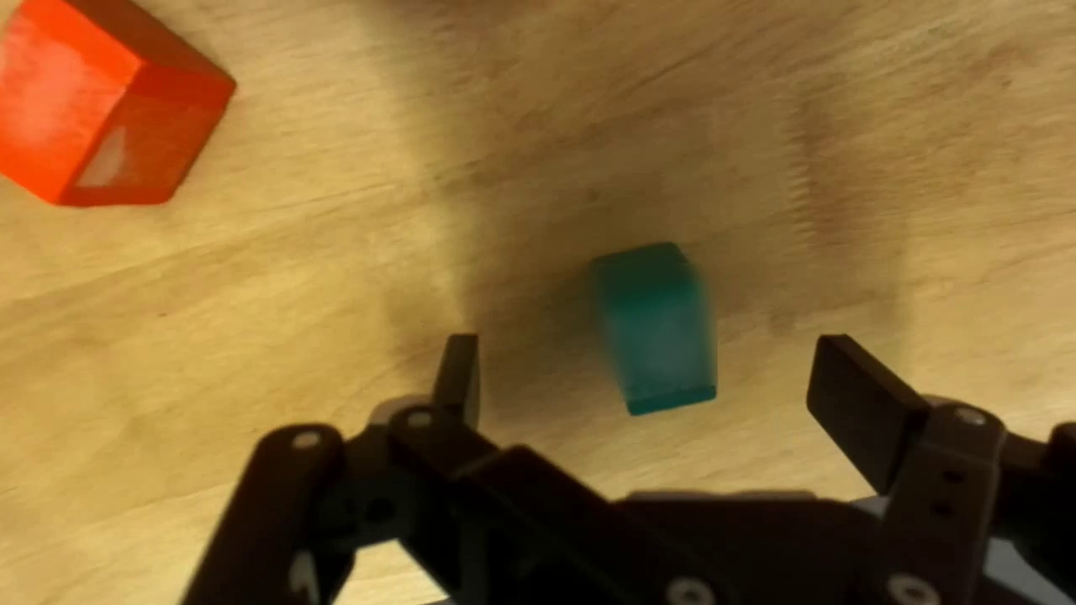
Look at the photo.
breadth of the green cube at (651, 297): 2.5 centimetres.
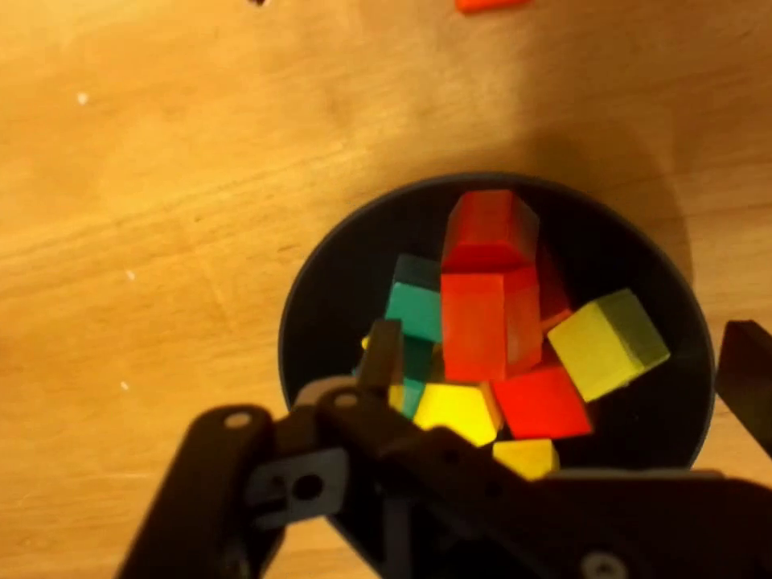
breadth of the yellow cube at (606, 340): 4.0 centimetres.
